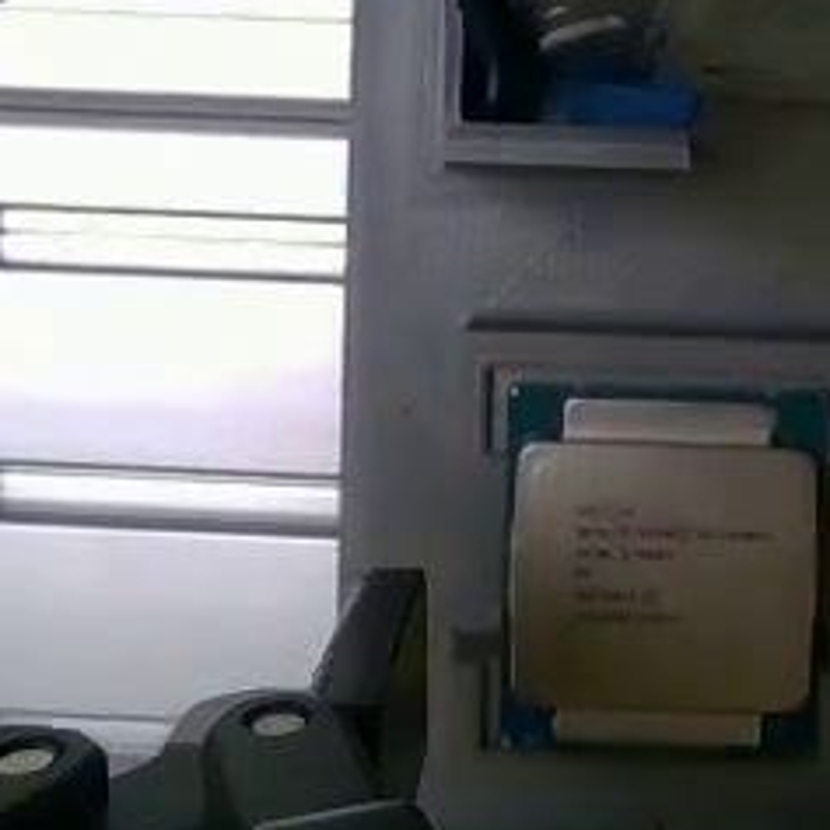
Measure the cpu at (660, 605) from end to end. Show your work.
Actual size ≈ 4.8 cm
Edge pixels: (656, 746), (668, 399)
Size in the image = √((668 − 656)² + (746 − 399)²) = 347 px
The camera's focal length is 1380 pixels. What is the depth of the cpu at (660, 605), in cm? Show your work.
Distance = focal length × actual size ÷ size in the image = 1380 × 4.8 ÷ 347 = 19.1 cm
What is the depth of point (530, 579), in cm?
18.7
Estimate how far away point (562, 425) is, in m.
0.19
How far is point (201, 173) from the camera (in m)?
0.21
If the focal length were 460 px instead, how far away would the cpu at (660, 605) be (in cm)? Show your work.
Distance = focal length × actual size ÷ size in the image = 460 × 4.8 ÷ 347 = 6.4 cm
